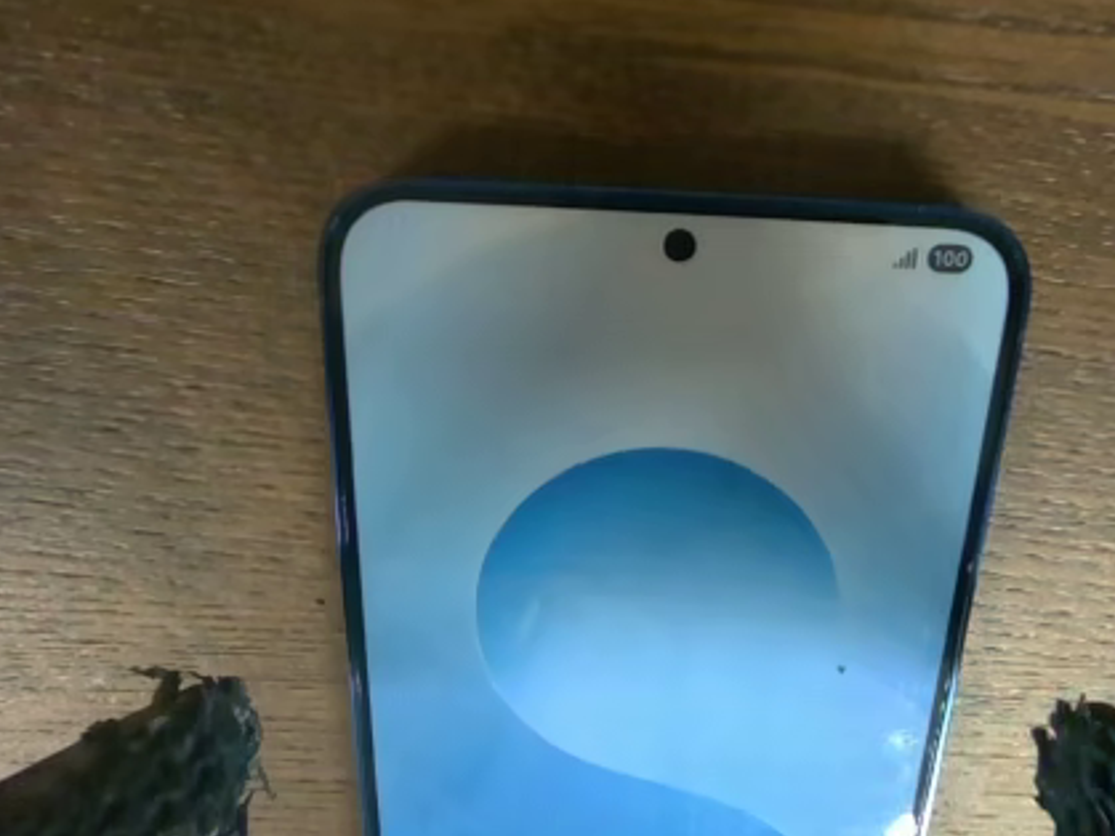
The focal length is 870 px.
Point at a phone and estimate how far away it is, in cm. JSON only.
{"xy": [674, 384], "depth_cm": 9.6}
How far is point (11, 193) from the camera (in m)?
0.097
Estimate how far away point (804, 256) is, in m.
0.093
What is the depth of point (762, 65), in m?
0.096
